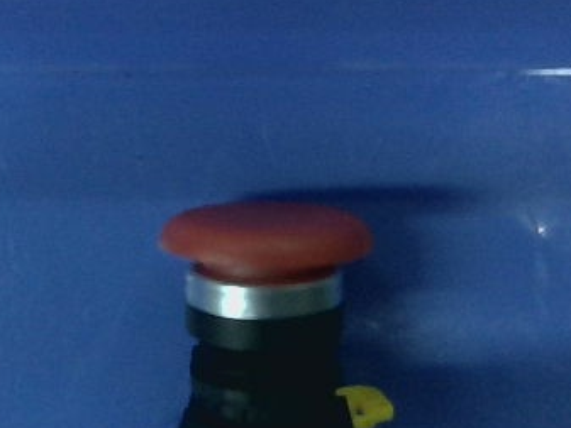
Does the surface at (80, 244) appear deeper in the image than the surface at (297, 274)? yes
Find the depth of the surface at (534, 401). Use centimetres. The surface at (534, 401) has a depth from the camera of 17.0 cm.
The surface at (465, 337) is how far from the surface at (39, 53)? Use centimetres. The distance of the surface at (39, 53) from the surface at (465, 337) is about 10.5 cm.
